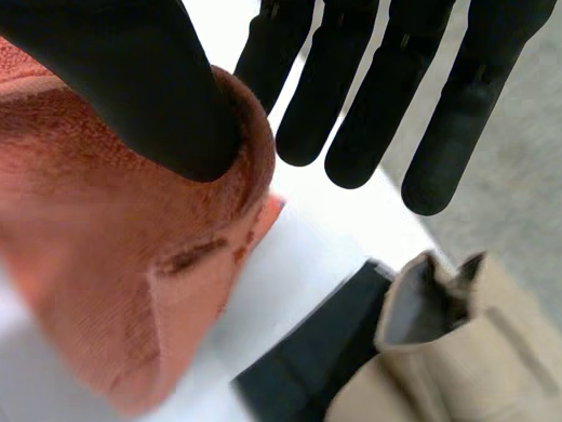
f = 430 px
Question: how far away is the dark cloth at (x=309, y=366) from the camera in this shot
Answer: 10.2 in

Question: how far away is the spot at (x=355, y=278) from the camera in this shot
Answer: 13.2 in

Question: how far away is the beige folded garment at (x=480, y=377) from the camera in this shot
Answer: 6.8 in

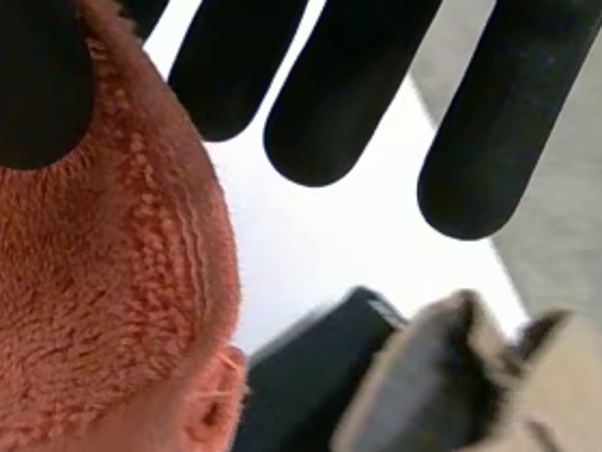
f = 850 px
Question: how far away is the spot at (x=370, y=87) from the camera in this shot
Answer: 5.1 in

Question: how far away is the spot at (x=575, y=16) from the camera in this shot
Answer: 4.7 in

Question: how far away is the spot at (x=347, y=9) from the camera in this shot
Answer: 5.1 in

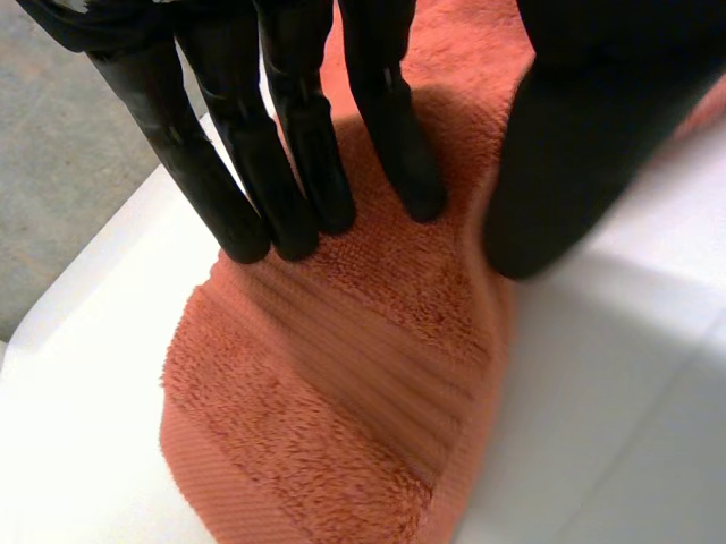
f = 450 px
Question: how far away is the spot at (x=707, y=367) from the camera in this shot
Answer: 3.5 in

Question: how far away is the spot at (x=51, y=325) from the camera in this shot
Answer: 16.0 in

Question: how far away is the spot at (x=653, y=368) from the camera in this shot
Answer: 3.7 in

